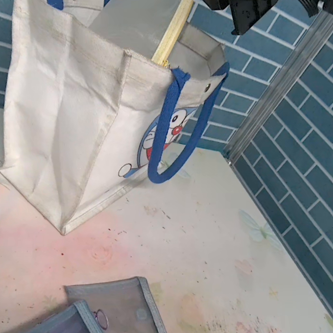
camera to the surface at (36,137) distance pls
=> 43.0 cm
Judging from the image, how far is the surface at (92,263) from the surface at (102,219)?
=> 8.4 cm
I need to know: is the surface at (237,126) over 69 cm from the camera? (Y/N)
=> Y
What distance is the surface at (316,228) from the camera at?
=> 75.6 cm
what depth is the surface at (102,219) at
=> 49.3 cm
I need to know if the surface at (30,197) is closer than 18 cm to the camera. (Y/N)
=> N
